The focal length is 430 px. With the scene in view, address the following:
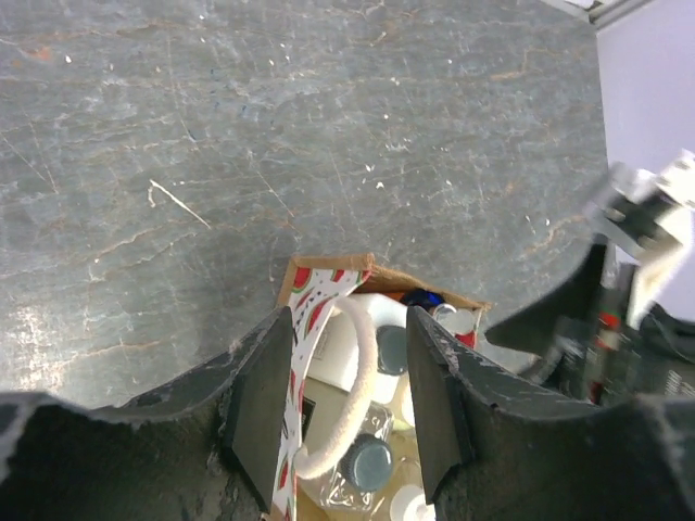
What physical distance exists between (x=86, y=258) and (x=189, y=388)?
34.7 centimetres

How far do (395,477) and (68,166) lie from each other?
372 mm

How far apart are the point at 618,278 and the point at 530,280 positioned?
0.43 m

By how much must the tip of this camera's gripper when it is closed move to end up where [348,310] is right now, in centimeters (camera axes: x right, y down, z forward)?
(-0.2, 1.7, 15.1)

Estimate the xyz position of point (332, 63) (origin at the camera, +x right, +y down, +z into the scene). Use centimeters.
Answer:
(-2.5, -23.3, 50.0)

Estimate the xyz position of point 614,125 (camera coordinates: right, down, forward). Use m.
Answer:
(0.485, -0.251, 0.782)

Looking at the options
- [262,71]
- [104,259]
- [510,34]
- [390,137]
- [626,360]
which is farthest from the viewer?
[510,34]

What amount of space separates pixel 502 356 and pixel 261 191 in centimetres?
40.0

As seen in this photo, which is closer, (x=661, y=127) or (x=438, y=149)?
(x=438, y=149)

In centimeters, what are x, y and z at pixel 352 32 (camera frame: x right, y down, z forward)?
(-0.2, -28.0, 51.7)

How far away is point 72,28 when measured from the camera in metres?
0.37

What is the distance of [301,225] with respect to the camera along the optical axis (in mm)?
463

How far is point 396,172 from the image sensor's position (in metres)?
0.53

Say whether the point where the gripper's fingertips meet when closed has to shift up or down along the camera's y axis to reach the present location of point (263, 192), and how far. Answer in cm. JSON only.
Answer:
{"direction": "up", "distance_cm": 9.0}

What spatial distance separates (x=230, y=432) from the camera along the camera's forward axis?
0.240 ft

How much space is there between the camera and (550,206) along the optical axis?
2.210 feet

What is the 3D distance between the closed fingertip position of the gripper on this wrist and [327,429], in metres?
0.18

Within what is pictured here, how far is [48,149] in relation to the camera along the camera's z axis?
356 millimetres

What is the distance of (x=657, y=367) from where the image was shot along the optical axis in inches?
8.54

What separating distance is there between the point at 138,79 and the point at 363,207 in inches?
10.37

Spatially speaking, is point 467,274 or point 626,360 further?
point 467,274

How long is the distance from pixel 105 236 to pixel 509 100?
58.2 centimetres

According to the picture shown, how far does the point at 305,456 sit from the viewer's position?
275 millimetres

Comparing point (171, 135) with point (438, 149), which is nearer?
point (171, 135)

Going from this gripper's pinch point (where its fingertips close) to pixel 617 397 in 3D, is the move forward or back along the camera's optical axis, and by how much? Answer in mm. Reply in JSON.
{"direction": "forward", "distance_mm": 71}

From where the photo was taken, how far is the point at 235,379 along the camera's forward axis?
85 millimetres

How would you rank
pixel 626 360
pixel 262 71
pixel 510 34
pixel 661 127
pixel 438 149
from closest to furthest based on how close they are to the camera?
pixel 626 360
pixel 262 71
pixel 438 149
pixel 510 34
pixel 661 127
